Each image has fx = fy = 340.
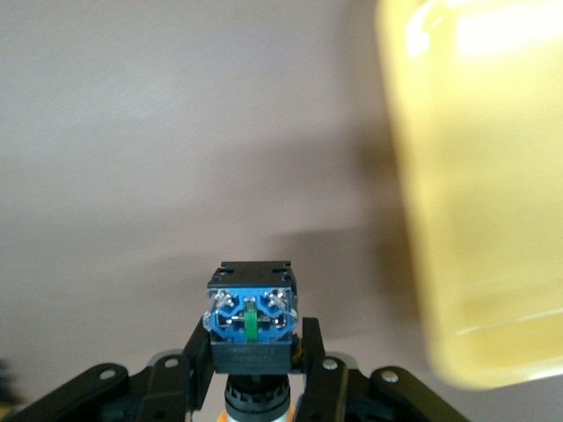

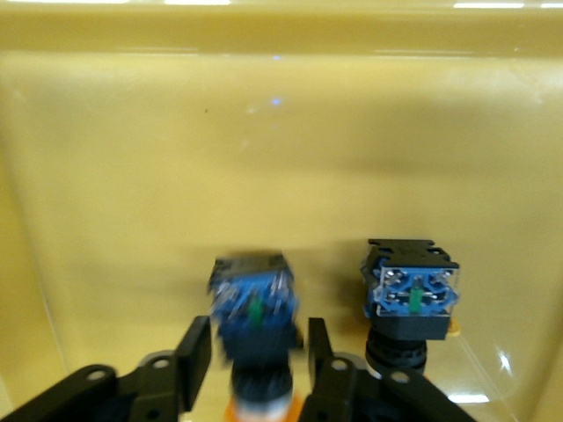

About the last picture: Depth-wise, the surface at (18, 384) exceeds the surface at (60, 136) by 24 mm.
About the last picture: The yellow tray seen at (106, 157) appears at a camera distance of 154 mm.
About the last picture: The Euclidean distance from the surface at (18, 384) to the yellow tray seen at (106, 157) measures 129 mm.
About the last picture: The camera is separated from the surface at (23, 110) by 147 mm.
